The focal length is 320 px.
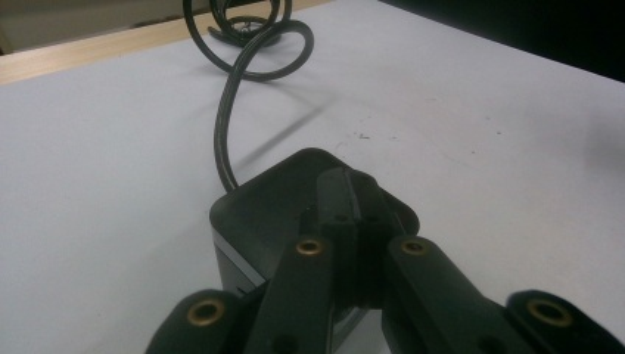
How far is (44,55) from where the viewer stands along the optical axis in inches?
12.44

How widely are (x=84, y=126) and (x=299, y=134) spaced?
0.149 m

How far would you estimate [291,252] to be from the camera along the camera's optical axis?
7.1cm

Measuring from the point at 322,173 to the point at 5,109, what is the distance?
247mm

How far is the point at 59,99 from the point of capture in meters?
0.236

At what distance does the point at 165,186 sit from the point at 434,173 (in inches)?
7.01

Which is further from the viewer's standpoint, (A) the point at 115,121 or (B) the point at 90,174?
(A) the point at 115,121

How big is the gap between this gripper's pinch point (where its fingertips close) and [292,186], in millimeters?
17

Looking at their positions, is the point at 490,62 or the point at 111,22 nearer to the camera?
the point at 490,62

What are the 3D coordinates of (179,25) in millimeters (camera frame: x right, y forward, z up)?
(-164, 390, 186)

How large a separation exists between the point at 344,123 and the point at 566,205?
0.169 m

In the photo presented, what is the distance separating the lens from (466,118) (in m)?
0.286

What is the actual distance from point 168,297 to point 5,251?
3.26 inches

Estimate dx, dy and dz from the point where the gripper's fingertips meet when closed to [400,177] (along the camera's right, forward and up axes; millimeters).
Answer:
(51, 106, 7)

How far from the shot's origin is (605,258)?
0.191m

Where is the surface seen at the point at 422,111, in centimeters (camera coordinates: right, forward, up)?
(9.8, 28.5, 5.9)

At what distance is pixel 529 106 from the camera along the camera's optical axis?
317 millimetres

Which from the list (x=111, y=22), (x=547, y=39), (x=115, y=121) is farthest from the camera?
(x=111, y=22)

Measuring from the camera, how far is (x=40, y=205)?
17.0cm

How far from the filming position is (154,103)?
24.6 cm

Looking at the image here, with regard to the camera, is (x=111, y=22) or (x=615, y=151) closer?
(x=615, y=151)

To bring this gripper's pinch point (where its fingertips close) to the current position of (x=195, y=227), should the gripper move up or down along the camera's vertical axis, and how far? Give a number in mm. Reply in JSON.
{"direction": "down", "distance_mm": 20}

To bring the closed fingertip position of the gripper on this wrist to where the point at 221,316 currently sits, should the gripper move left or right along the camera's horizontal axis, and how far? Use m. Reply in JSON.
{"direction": "left", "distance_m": 0.026}

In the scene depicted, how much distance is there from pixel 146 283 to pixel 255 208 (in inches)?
3.03

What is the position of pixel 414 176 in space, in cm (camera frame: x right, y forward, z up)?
(7.1, 22.3, 0.1)

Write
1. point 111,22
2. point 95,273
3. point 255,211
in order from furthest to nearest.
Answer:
point 111,22, point 95,273, point 255,211

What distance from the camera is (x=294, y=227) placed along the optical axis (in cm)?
9.6
